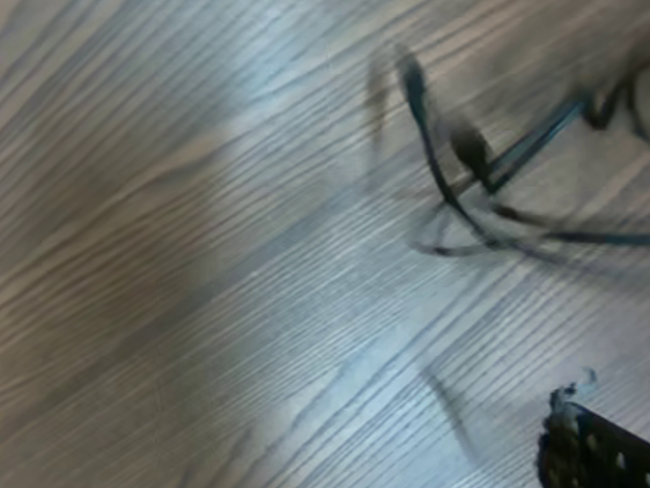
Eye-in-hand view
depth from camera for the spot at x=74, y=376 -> The camera is 32.9 cm from the spot at x=74, y=376.
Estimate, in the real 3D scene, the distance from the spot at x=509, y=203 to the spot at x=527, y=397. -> Best guess: 13.2 cm.
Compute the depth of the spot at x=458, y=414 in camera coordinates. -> Approximately 38.6 cm.
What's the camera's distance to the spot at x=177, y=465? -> It's about 35.6 cm away.
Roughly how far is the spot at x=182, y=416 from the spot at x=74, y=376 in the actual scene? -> Roughly 6.9 cm in a straight line.
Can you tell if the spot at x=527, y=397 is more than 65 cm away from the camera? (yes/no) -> No
